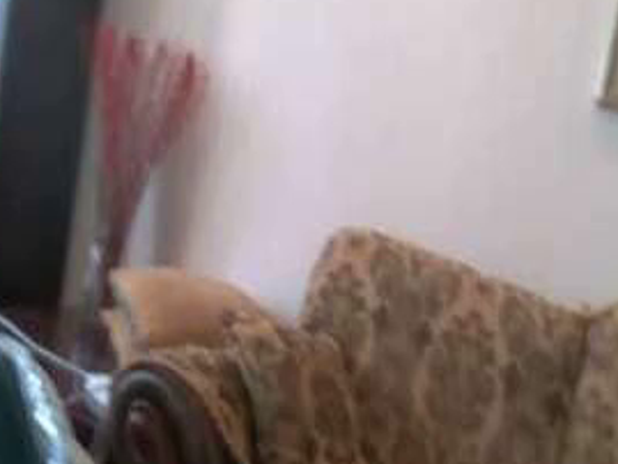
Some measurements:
**Depth of the spot at (251, 19) from the viewer, in m?**
2.63

**the depth at the spot at (106, 244), in m?**
2.55

**Is the spot at (74, 230) located more distant from the camera compared to the spot at (99, 352)? Answer yes or no.**
Yes.

**Find the real distance, not the image one, between the spot at (251, 19) and the spot at (111, 359). Report lengths in m.**
1.00

**What's the length of the vector from the spot at (368, 292) to the spot at (74, 230), in m?**
1.38

**Is the spot at (368, 292) less than 1 m from the camera? Answer yes or no.**
No.

**What's the 3D distance the spot at (99, 352) to the spot at (421, 109), in m?**
1.12

